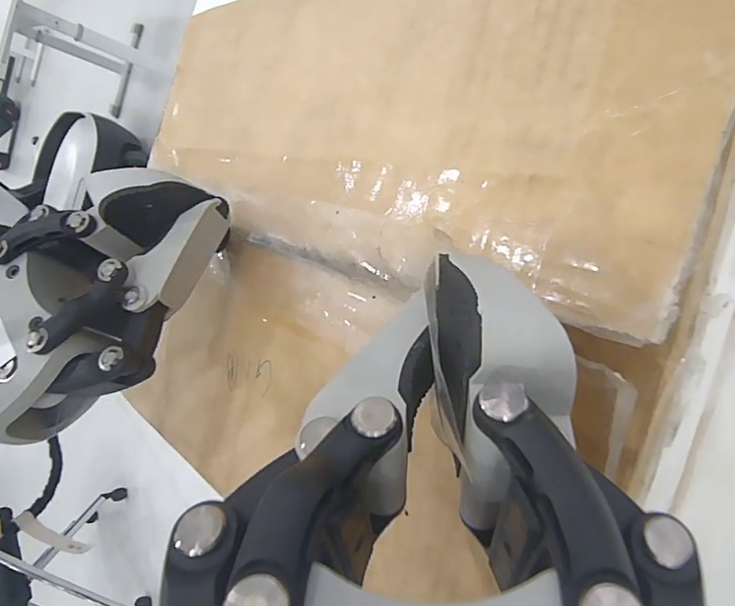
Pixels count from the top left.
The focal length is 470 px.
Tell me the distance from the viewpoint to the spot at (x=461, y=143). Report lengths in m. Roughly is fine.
0.14 m
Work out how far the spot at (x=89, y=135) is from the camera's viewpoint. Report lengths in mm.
2020 mm
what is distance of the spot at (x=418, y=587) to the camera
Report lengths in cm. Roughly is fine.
14 cm
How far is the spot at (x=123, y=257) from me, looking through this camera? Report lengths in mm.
214 mm
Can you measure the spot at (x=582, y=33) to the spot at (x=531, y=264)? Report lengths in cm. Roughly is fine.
7 cm
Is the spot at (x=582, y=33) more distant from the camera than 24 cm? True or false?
false
